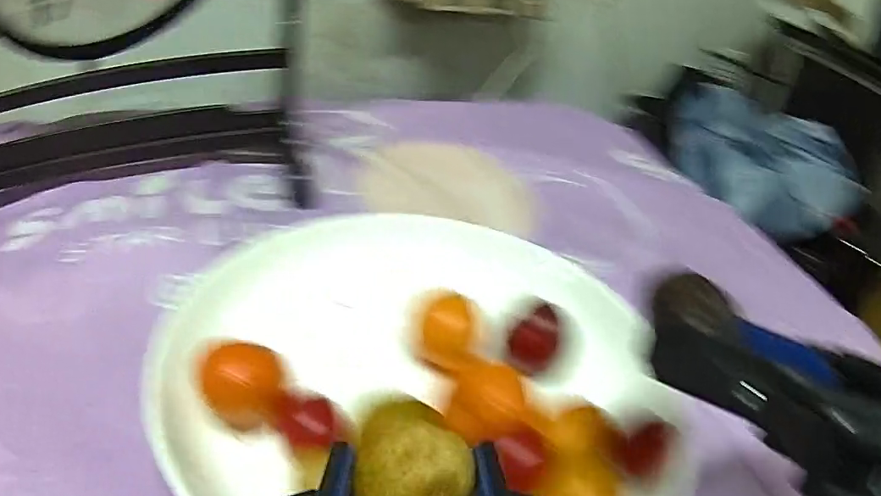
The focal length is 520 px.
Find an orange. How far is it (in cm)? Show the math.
Position in the image: (446, 325)
Opposite edges: (434, 366), (458, 294)
Size in the image = √((458 - 434)² + (366 - 294)²) = 76 px
True size ≈ 3.8 cm
Depth = focal length × true size / size in the image = 520 × 3.8 / 76 = 26.0 cm
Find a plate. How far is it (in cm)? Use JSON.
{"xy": [328, 294], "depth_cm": 30.5}
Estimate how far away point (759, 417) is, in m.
0.109
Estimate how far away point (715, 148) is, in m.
0.964
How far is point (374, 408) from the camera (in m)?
0.201
